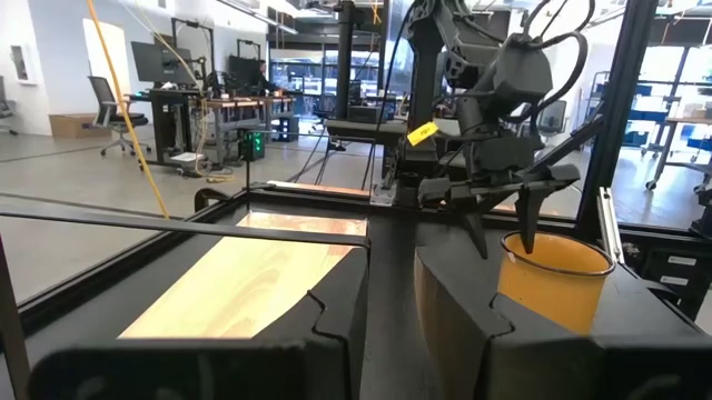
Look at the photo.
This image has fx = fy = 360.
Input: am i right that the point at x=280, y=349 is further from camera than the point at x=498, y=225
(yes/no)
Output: No
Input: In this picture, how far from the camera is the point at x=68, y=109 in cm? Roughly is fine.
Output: Around 502cm
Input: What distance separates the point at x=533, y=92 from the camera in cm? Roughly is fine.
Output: Around 37cm
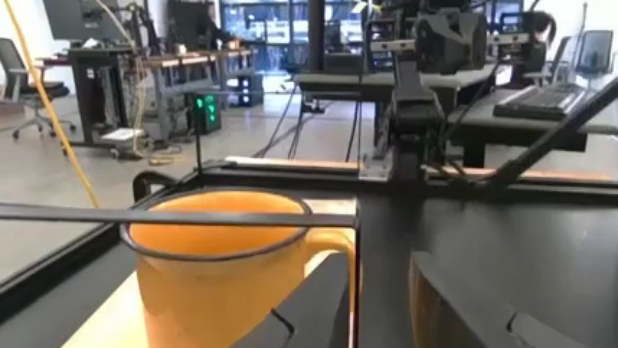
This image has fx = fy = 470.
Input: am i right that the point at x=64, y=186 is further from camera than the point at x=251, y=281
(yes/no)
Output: Yes
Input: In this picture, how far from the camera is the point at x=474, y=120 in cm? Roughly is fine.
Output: Around 104cm
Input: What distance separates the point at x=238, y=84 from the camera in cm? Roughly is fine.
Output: Around 514cm
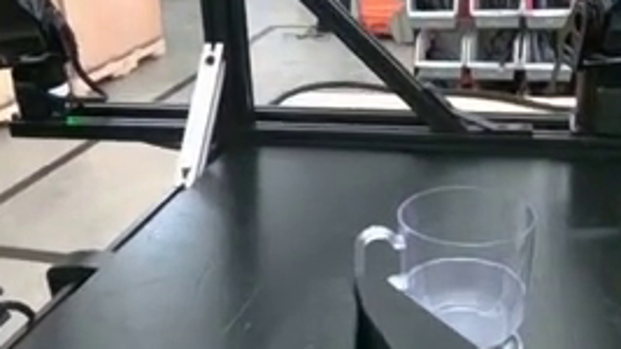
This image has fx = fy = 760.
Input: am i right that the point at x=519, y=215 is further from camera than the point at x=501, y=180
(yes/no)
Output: No
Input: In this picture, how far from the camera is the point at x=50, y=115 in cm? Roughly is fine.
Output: Around 84cm
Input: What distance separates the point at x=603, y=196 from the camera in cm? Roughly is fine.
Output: Around 60cm
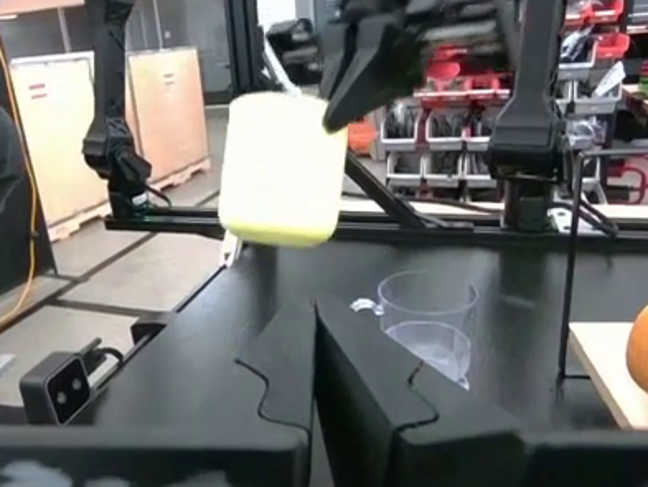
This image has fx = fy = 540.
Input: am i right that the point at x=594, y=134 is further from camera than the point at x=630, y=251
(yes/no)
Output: Yes
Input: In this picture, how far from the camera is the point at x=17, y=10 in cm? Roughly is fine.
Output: Around 326cm
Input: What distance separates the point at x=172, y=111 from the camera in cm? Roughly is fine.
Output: Around 373cm
